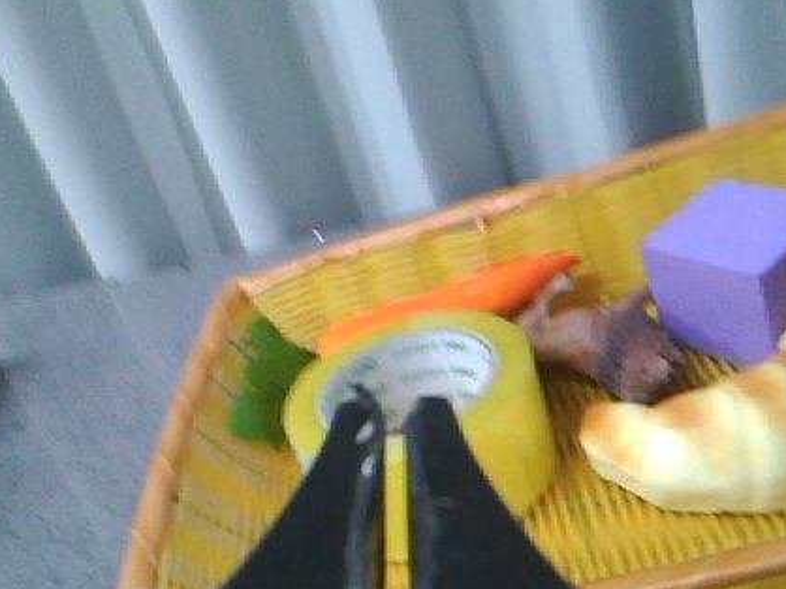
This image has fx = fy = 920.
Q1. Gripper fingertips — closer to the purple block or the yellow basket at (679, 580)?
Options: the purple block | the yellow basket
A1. the yellow basket

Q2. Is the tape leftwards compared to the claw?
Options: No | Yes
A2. No

